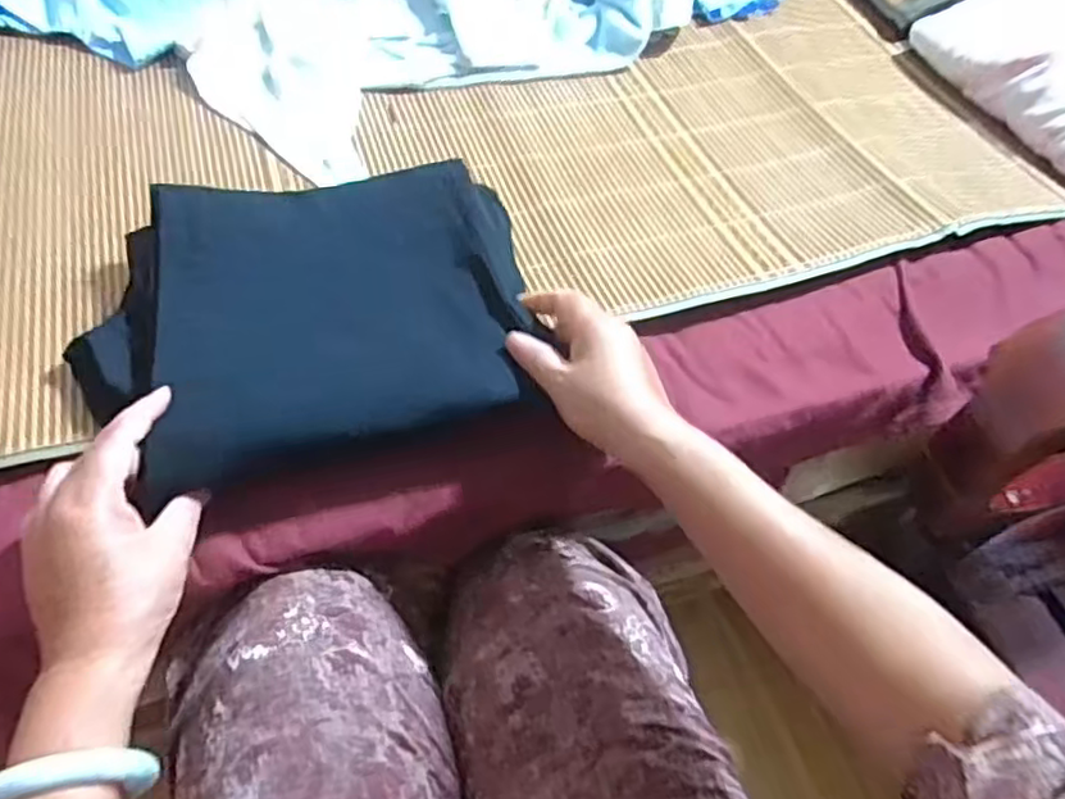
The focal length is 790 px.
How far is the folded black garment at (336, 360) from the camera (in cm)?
55.0
